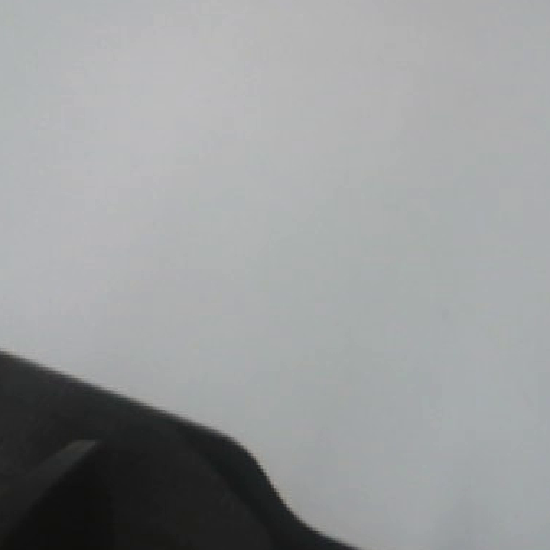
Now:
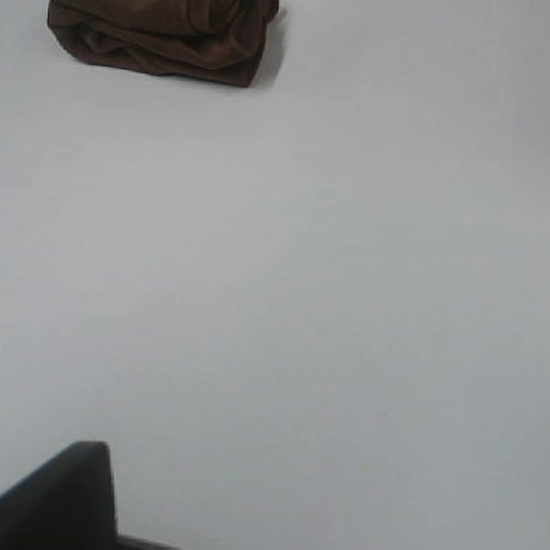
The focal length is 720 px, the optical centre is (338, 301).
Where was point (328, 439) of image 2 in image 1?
[376, 335]
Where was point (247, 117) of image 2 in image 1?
out of view
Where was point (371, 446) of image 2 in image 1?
[421, 347]
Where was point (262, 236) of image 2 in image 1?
[320, 98]
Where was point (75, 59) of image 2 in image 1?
out of view
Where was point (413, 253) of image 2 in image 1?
[488, 134]
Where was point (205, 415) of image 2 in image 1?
[249, 295]
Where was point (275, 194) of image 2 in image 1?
[338, 48]
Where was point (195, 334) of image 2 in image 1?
[242, 206]
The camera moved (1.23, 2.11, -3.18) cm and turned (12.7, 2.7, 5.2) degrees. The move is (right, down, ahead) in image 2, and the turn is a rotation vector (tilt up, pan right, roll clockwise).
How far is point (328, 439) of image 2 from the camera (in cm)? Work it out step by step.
Same point in image 1: (376, 335)
Lens distortion: small
Without the rotation = (376, 335) rotated by (-12.7, -2.7, -5.2) degrees = (353, 497)
Disparity in y = 497 − 439 = 58 px
Pixels from centre = 497 − 301 = 196 px
Depth = (focal length × move down − pixels from centre × move ahead) ÷ disparity = (720 × 2.11 − 196 × (-3.18)) ÷ 58 = (1519.2 − (-623.28)) ÷ 58 = 2142.48 ÷ 58 = 36.9 cm
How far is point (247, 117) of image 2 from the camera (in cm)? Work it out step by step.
Same point in image 1: out of view, so can't triangulate
Depth ≈ 51.1 cm
